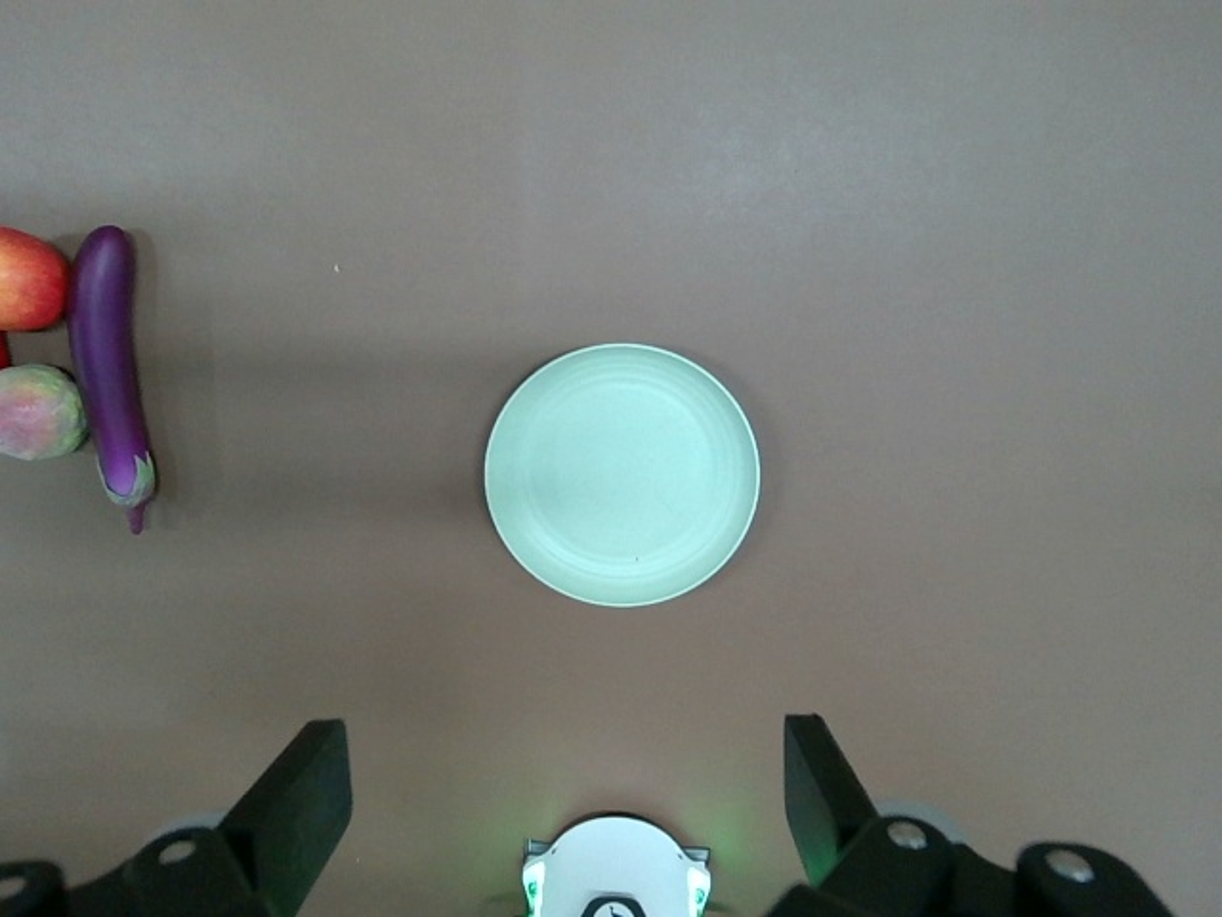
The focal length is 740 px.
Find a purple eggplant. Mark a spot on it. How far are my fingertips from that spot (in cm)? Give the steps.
Where the fingertips would meet: pixel (567, 730), depth ≈ 16.4 cm
Purple eggplant: pixel (104, 268), depth ≈ 56.3 cm
Ahead = object depth − fingertip depth = 56.3 − 16.4 = 39.9 cm
Right of the fingertips ≈ -38.3 cm
Down from the fingertips ≈ -20.8 cm
Total distance = √(ahead² + right² + down²) = √(39.9² + (-38.3)² + (-20.8)²) = 59.1 cm
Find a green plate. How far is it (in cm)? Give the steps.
Position in the image: (621, 463)
Edges: (485, 475), (758, 475)
Span in pixels = 758 − 485 = 273 px
Real span ≈ 22.5 cm
Depth = focal length × real span / span in pixels = 740 × 22.5 / 273 = 61.0 cm
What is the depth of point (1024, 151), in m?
0.550
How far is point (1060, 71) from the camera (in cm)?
53.5
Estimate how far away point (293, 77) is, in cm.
55.3
